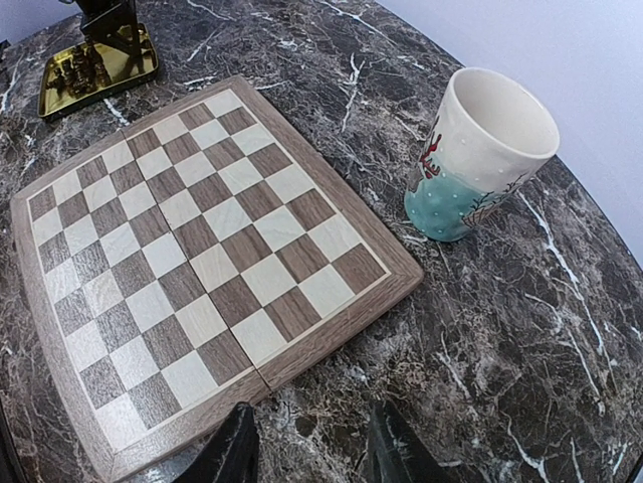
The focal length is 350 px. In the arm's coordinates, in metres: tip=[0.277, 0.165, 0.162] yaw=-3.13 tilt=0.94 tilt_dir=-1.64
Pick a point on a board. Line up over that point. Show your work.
Board: at (202, 259)
Where the gripper would land: (288, 415)
Offset right in the image: about -0.069 m
Offset up in the image: about 0.109 m
Image right, in the arm's axes = (cos(yaw), sin(yaw)) = (cos(-3.13), sin(-3.13)) = (-1.000, -0.012)
Image up, in the arm's axes = (-sin(yaw), cos(yaw)) = (0.012, -1.000)
Move = offset right * image right + offset up * image up = -0.069 * (-1.000, -0.012) + 0.109 * (0.012, -1.000) = (0.070, -0.108) m
New position = tip + move = (0.277, 0.165) + (0.070, -0.108) = (0.347, 0.057) m
Length of the move = sqrt(0.070^2 + (-0.108)^2) = 0.129 m
Lined up already (within 0.02 m)? 0.129 >= 0.02, so no
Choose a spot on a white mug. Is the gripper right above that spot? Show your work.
White mug: at (487, 140)
Where the gripper would land: (288, 415)
Offset right in the image: about 0.110 m
Offset up in the image: about 0.146 m
Image right, in the arm's axes = (cos(yaw), sin(yaw)) = (cos(-3.13), sin(-3.13)) = (-1.000, -0.012)
Image up, in the arm's axes = (-sin(yaw), cos(yaw)) = (0.012, -1.000)
Move = offset right * image right + offset up * image up = 0.110 * (-1.000, -0.012) + 0.146 * (0.012, -1.000) = (-0.108, -0.147) m
New position = tip + move = (0.277, 0.165) + (-0.108, -0.147) = (0.169, 0.018) m
Length of the move = sqrt((-0.108)^2 + (-0.147)^2) = 0.182 m
Lined up (within 0.02 m)? 0.182 >= 0.02, so no
